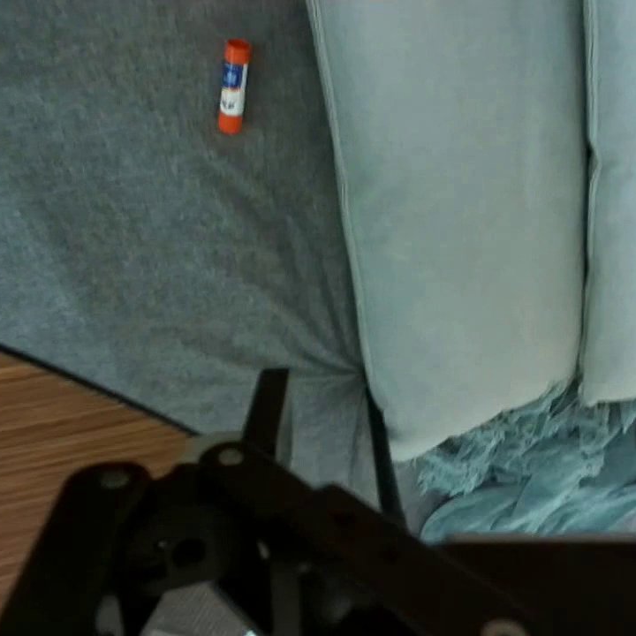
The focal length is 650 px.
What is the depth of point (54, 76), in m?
0.707
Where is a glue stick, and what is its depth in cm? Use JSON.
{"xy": [233, 87], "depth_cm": 73.3}
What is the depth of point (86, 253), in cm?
83.1
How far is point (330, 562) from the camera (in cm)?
8.5
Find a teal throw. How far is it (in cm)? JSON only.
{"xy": [544, 477], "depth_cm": 115.4}
